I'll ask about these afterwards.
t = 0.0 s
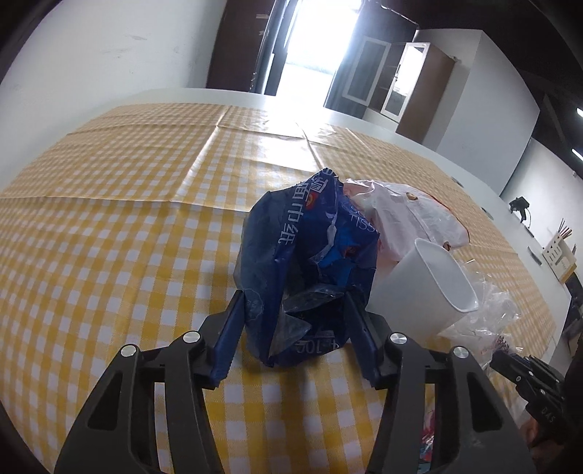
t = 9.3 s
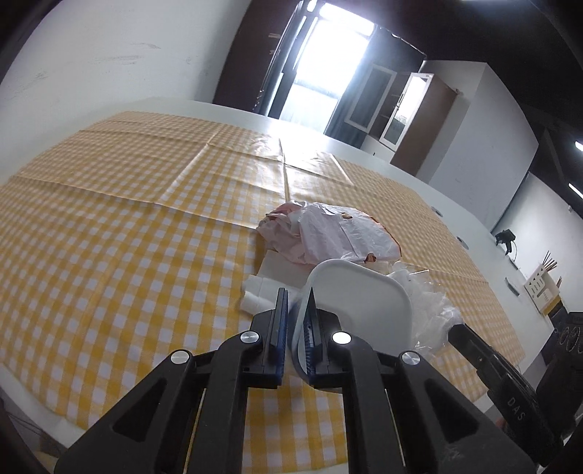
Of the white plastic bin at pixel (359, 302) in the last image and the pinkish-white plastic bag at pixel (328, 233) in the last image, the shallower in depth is the white plastic bin.
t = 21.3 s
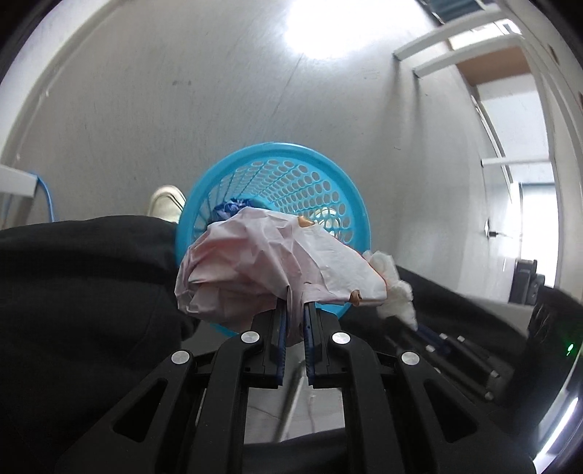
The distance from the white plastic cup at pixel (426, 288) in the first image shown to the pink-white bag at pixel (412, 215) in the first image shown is 10 cm.
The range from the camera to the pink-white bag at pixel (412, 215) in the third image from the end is 19 cm.
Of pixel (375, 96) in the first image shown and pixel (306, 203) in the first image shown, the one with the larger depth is pixel (375, 96) in the first image shown.
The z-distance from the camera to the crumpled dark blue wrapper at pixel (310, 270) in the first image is 12 cm.
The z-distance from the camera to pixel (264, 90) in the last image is 50 cm.
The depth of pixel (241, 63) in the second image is 168 cm.
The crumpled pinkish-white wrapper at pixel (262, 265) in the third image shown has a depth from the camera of 11 cm.
